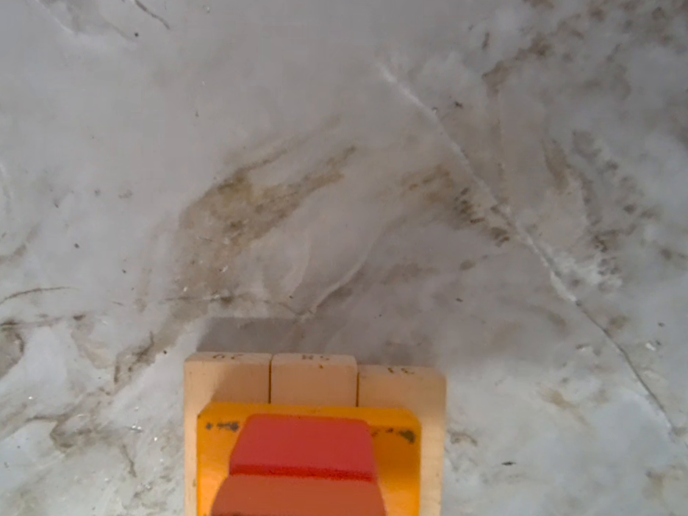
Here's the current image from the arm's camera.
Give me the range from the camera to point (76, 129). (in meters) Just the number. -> 0.148
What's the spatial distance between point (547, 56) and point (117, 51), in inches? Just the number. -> 5.0
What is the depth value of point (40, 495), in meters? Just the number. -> 0.146
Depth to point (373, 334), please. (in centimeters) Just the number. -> 15.2
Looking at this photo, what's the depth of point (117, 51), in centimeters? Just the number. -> 14.9
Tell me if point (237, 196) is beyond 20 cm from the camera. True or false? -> false
